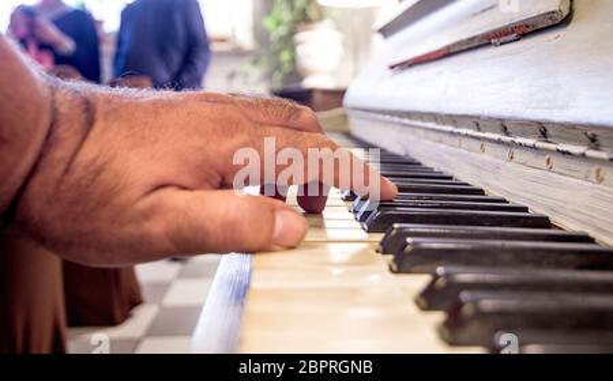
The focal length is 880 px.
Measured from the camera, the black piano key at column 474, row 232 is 38.8cm away.
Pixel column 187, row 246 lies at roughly 37.6cm from the camera.
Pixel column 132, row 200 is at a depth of 38.2cm.
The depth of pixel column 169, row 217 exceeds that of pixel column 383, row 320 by 6.2cm.
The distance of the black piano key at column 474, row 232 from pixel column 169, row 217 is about 13.3cm.
